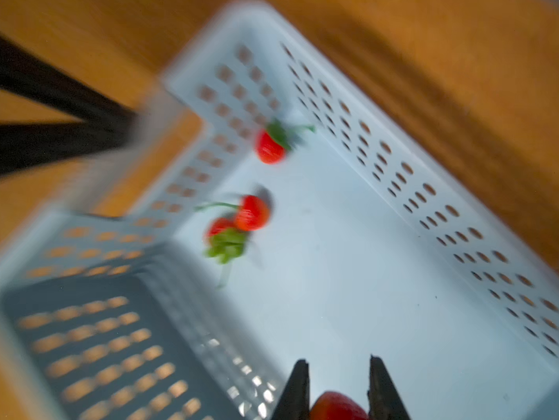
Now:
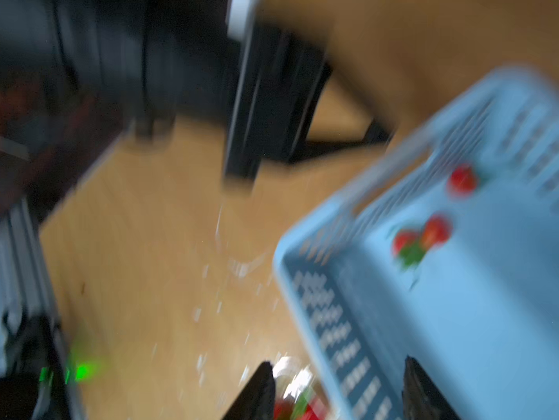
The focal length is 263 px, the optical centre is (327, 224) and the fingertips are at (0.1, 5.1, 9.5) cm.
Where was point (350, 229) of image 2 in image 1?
[128, 230]
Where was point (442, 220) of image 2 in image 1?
[257, 199]
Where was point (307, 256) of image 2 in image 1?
[63, 282]
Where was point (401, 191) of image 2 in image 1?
[189, 171]
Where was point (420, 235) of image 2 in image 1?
[233, 221]
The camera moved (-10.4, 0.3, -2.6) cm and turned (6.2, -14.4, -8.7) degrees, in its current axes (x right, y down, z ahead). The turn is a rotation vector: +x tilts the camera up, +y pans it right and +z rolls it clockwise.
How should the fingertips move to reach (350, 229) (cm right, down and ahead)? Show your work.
Same point in image 1: (128, 230)
Lens distortion: small
With the camera's turn undone = (128, 230) rotated by (-6.2, 14.4, 8.7) degrees = (216, 234)
Parallax in x = 216 - 350 = -134 px
Pixels from centre = 216 - 327 = -111 px
Depth = (focal length * move right - pixels from centre * move ahead) / parallax = (263 * (-10.4) - (-111) * (-2.6)) / (-134) = (-2735.2 - 288.6) / (-134) = -3023.8 / (-134) = 22.6 cm
Right of the camera = (x - centre x) * depth / focal length = (350 - 327) * 22.6 / 263 = 2.0 cm
Down from the camera = (y - centre y) * depth / focal length = (229 - 224) * 22.6 / 263 = 0.4 cm
From the fingertips = (right, down, depth) - fingertips = (2.0, 0.4, 22.6) - (0.1, 5.1, 9.5) = (1.9, -4.7, 13.1) cm
If I closed now, would that point be between the fingertips? no
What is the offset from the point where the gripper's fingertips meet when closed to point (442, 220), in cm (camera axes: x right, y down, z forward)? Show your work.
Same point in image 1: (257, 199)
Lens distortion: small
With the camera's turn undone = (257, 199) rotated by (-6.2, 14.4, 8.7) degrees = (327, 223)
Parallax in x = 327 - 442 = -115 px
Pixels from centre = 327 - 327 = 0 px
Depth = (focal length * move right - pixels from centre * move ahead) / parallax = (263 * (-10.4) - 0 * (-2.6)) / (-115) = (-2735.2 - 0) / (-115) = -2735.2 / (-115) = 23.8 cm
Right of the camera = (x - centre x) * depth / focal length = (442 - 327) * 23.8 / 263 = 10.4 cm
Down from the camera = (y - centre y) * depth / focal length = (220 - 224) * 23.8 / 263 = -0.4 cm
From the fingertips = (right, down, depth) - fingertips = (10.4, -0.4, 23.8) - (0.1, 5.1, 9.5) = (10.3, -5.5, 14.3) cm
If I closed now, would that point be between the fingertips? no
